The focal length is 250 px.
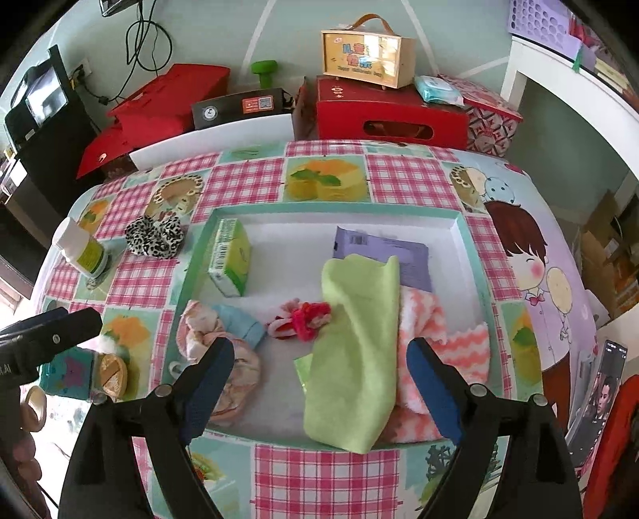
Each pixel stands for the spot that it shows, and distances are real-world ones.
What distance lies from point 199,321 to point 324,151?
0.985ft

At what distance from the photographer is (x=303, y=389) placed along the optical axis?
0.170m

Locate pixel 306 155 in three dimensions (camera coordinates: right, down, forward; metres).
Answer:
(-0.018, -0.180, 0.339)

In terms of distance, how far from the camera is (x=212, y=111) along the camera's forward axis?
13.84 inches

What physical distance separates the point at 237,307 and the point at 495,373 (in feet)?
0.805

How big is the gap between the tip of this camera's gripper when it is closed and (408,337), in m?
0.068

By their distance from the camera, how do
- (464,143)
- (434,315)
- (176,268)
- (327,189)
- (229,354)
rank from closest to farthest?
(229,354), (434,315), (176,268), (327,189), (464,143)

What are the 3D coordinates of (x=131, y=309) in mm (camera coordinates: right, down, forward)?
(-228, 43, 235)

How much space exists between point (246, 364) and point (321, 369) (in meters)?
0.057

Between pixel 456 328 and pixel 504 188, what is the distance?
265mm

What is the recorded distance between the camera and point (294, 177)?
1.038 feet

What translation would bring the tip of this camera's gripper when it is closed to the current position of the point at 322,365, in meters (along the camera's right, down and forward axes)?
(0.002, 0.029, 0.040)

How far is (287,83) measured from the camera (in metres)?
0.525

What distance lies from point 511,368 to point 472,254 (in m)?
0.125

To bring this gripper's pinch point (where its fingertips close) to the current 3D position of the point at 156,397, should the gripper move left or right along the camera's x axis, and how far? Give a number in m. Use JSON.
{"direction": "left", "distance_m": 0.056}

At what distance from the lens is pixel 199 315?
0.571 ft

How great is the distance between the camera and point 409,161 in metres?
0.324

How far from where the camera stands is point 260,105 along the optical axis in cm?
36.0

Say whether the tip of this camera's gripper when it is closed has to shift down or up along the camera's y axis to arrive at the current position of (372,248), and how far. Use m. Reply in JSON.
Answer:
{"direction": "up", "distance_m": 0.062}

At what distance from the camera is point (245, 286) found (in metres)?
0.232

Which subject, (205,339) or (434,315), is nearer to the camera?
(205,339)

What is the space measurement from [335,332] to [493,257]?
213 mm

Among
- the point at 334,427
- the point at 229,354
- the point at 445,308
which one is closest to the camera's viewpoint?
the point at 229,354

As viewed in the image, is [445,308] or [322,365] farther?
[445,308]

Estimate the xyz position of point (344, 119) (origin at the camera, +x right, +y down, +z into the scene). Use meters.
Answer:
(0.049, -0.293, 0.397)

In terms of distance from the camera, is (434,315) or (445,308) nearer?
(434,315)

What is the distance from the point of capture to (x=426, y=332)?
0.611 feet
